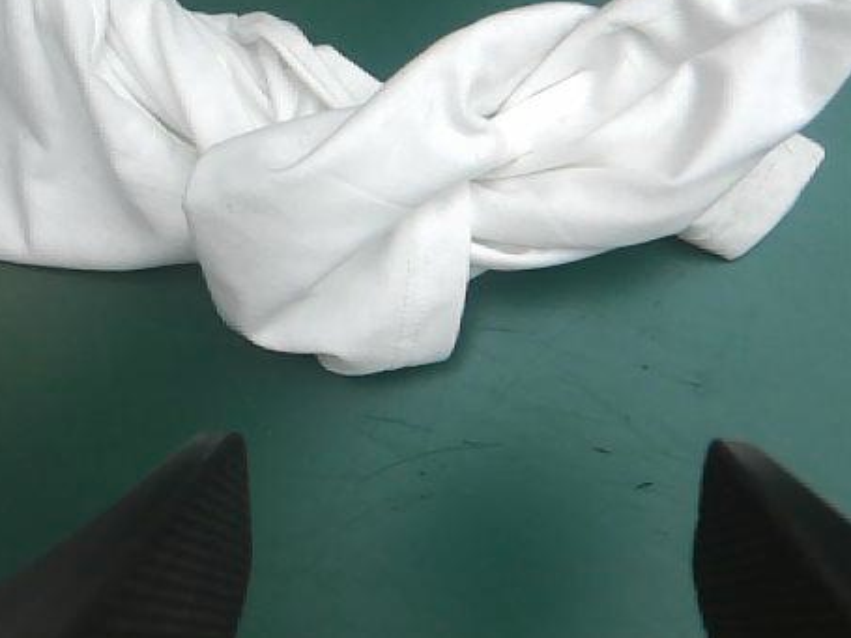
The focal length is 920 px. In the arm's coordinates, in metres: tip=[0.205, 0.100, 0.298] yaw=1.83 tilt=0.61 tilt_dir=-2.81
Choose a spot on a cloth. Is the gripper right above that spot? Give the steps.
Cloth: at (77, 120)
Spot straight below the gripper: (491, 499)
Offset right in the picture ≈ -0.163 m
Offset up in the picture ≈ 0.141 m
Picture right, in the arm's axes = (cos(yaw), sin(yaw)) = (cos(1.83), sin(1.83)) = (-0.256, 0.967)
Picture up, in the arm's axes = (-sin(yaw), cos(yaw)) = (-0.967, -0.256)
Move = offset right × picture right + offset up × picture up = -0.163 × (-0.256, 0.967) + 0.141 × (-0.967, -0.256) = (-0.095, -0.194) m
New position = tip + move = (0.205, 0.100) + (-0.095, -0.194) = (0.110, -0.094) m
Distance to move = √((-0.095)² + (-0.194)²) = 0.216 m
Lined up (within 0.02 m)? 0.216 ≥ 0.02, so no
